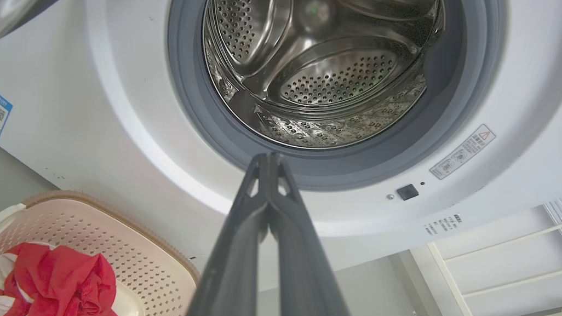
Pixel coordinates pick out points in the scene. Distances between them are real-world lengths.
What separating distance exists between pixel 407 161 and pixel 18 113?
1.729 feet

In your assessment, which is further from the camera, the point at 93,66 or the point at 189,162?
the point at 189,162

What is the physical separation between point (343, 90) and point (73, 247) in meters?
0.645

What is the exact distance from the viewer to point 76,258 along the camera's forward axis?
0.353 m

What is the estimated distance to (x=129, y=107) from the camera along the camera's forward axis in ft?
1.112

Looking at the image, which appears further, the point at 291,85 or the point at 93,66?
the point at 291,85

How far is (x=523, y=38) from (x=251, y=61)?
54.0 cm

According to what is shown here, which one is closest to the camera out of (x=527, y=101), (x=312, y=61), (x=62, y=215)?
(x=527, y=101)

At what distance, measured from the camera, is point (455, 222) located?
0.372 meters

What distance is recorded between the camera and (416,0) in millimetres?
541

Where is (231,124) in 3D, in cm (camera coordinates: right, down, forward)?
(-7.3, -4.9, 39.7)

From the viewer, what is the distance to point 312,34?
616 millimetres

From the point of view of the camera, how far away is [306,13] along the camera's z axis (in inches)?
23.16

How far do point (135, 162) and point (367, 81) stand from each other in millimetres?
558

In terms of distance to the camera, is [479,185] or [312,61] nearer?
[479,185]

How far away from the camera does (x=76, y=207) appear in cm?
36.3

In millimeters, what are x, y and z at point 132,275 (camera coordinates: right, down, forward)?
(-251, 200, 453)

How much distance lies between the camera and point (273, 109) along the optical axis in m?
0.724

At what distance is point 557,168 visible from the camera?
303mm

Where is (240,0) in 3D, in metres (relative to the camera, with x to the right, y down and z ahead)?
(-0.093, -0.359, 0.592)

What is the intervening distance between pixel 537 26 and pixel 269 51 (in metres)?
0.510

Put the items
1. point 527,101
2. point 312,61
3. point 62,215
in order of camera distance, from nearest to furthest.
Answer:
1. point 527,101
2. point 62,215
3. point 312,61

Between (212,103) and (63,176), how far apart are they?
282 millimetres
